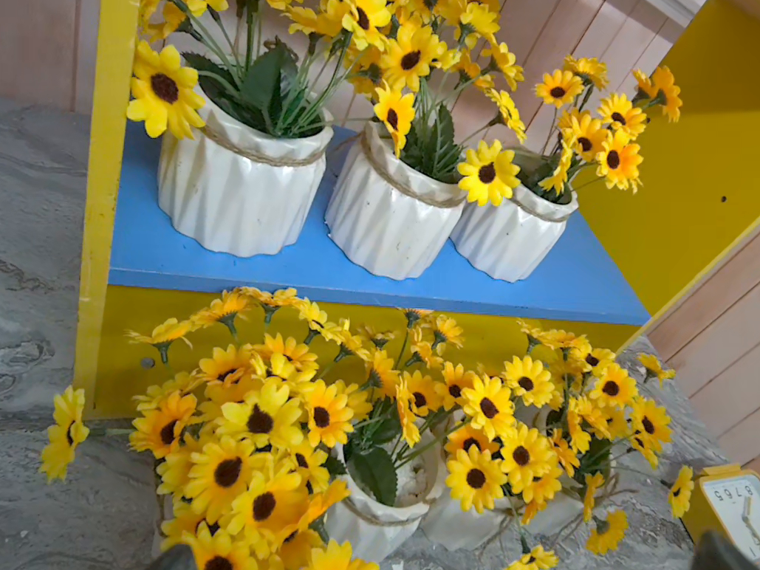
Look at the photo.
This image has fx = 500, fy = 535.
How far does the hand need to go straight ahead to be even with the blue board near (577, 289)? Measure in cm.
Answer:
Around 36.8 cm
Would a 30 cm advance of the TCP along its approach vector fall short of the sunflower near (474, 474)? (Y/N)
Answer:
N
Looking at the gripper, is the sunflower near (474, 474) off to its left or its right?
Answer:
Right
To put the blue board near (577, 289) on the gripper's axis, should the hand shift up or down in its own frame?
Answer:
Down
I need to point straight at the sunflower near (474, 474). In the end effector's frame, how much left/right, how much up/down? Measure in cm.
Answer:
Right by 1.8 cm and down by 15.5 cm
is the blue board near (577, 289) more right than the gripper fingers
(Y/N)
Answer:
Y
